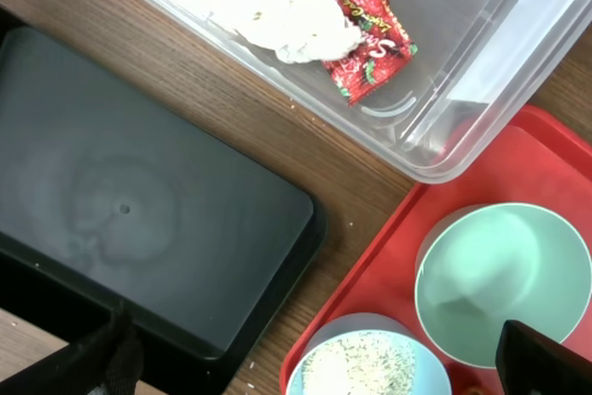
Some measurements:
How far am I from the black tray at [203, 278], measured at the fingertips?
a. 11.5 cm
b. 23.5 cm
b.
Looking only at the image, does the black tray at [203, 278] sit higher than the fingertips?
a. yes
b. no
a.
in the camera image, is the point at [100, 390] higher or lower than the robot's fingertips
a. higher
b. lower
b.
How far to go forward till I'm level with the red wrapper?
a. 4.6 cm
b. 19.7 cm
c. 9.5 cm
b.
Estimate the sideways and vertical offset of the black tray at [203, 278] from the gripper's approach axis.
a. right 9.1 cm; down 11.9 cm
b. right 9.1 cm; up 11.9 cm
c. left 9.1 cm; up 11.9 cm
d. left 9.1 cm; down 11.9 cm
d.
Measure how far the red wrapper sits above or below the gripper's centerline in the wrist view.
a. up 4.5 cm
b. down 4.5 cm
a.
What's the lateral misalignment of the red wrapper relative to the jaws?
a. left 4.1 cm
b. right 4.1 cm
b.
